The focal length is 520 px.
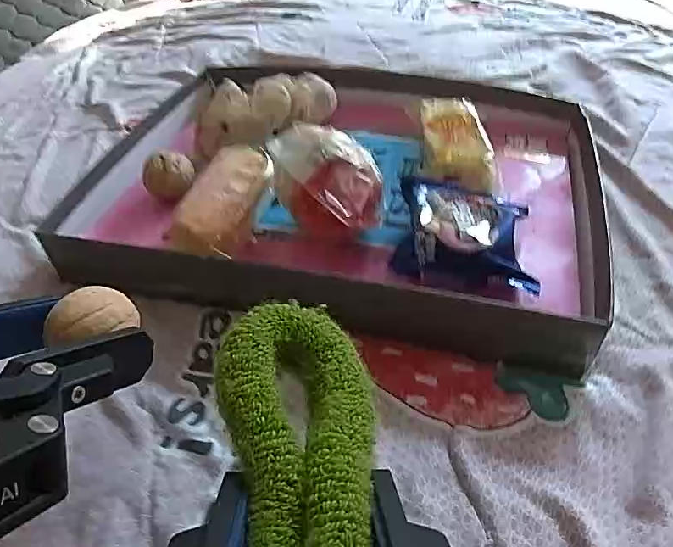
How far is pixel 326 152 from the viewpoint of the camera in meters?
0.253

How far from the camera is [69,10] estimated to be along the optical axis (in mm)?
797

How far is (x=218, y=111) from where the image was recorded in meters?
0.344

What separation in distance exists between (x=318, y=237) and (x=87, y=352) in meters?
0.165

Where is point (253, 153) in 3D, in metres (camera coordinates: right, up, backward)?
(-0.048, 0.072, -0.305)

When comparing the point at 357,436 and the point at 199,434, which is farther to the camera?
the point at 199,434

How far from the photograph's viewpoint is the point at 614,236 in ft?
0.924

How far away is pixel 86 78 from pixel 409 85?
381 millimetres

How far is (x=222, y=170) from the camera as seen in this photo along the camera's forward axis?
11.47 inches

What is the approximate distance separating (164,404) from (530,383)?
0.519 ft

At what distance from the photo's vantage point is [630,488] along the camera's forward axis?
0.162m

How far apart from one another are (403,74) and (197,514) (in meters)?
0.339

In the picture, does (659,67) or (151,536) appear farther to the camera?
(659,67)

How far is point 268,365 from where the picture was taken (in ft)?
0.411

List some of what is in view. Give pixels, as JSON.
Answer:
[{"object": "fuzzy green ring", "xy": [299, 482]}]

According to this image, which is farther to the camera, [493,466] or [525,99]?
[525,99]

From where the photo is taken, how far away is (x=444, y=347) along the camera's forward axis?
22.4cm

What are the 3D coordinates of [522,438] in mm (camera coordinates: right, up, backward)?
(74, -63, -188)
